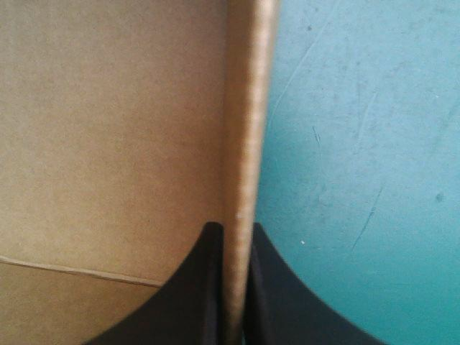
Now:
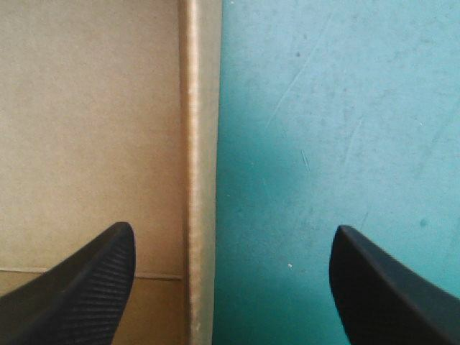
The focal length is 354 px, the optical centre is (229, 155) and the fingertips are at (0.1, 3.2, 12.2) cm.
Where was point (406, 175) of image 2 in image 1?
[422, 149]
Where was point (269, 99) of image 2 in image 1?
[280, 75]
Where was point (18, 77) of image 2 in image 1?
[39, 75]
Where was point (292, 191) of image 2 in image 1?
[304, 168]
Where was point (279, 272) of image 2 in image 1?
[292, 249]
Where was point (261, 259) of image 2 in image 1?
[273, 237]
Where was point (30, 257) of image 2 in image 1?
[53, 256]
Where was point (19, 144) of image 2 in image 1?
[40, 145]
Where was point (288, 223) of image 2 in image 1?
[300, 200]
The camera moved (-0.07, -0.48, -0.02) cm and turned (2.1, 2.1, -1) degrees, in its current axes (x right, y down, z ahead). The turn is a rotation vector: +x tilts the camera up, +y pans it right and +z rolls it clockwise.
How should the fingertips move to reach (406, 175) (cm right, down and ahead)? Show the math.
In image 1: (422, 149)
Lens distortion: small, but there's too little parallax to triangulate reliably
Depth ≈ 19.9 cm
Right of the camera = (x − centre x) × depth / focal length = (406 − 229) × 19.9 / 354 = 9.9 cm
Down from the camera = (y − centre y) × depth / focal length = (175 − 155) × 19.9 / 354 = 1.1 cm
Offset = (right, down, depth) − fingertips = (9.9, 1.1, 19.9) − (0.1, 3.2, 12.2) = (9.8, -2.1, 7.7) cm
Would closing now pinch that exact spot? no
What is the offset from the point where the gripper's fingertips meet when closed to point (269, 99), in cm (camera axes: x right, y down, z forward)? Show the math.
In image 1: (280, 75)
Lens distortion: small
Without the rotation = (280, 75) rotated by (-2.1, -2.1, 1) degrees = (268, 90)
Disparity in y = 90 − 99 = -9 px, too small to triangulate
Depth ≈ 19.3 cm
Right of the camera = (x − centre x) × depth / focal length = (269 − 229) × 19.3 / 354 = 2.2 cm
Down from the camera = (y − centre y) × depth / focal length = (99 − 155) × 19.3 / 354 = -3.1 cm
Offset = (right, down, depth) − fingertips = (2.2, -3.1, 19.3) − (0.1, 3.2, 12.2) = (2.1, -6.3, 7.1) cm
Would closing now pinch that exact spot? no
